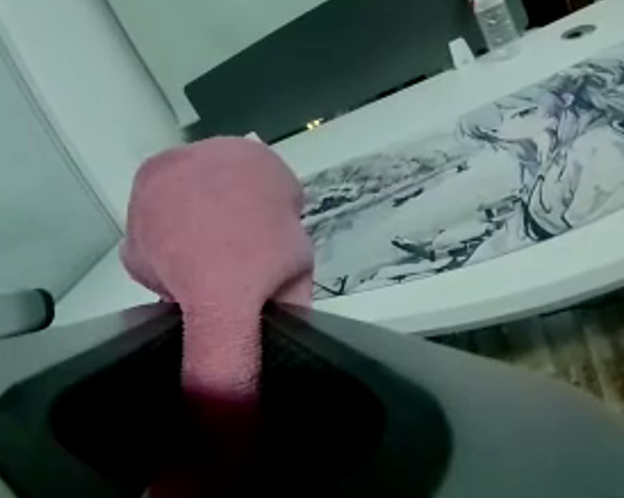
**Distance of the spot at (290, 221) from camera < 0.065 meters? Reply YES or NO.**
NO

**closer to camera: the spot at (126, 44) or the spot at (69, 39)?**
the spot at (69, 39)

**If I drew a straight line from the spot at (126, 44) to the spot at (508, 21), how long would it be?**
approx. 1.126 meters

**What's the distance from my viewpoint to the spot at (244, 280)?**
approx. 0.107 meters

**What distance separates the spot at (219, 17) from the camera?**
approx. 0.805 meters

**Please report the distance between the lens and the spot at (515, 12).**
approx. 0.563 meters

